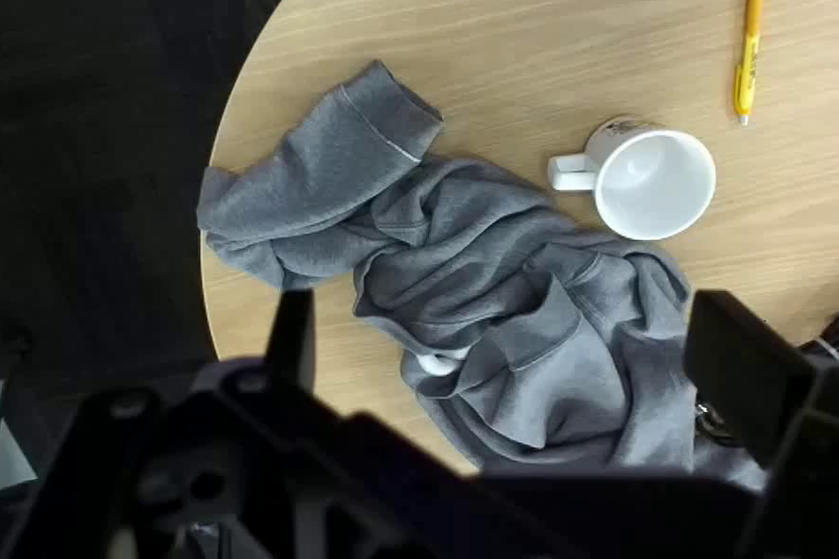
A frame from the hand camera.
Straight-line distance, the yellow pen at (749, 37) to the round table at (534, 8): 18 cm.
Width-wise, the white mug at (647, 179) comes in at 11 cm.
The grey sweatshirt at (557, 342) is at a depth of 62 cm.
